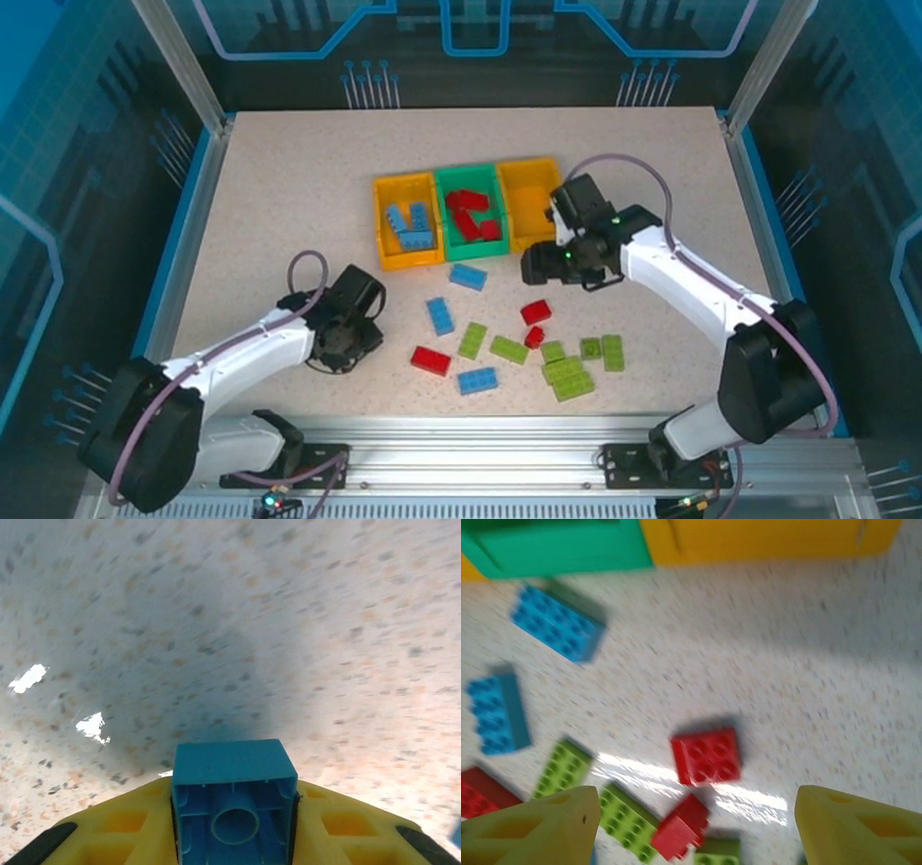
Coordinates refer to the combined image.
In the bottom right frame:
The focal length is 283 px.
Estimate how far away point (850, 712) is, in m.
0.17
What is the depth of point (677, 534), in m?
0.15
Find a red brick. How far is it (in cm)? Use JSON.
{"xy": [706, 755], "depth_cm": 18.3}
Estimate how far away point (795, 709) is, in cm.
18.3
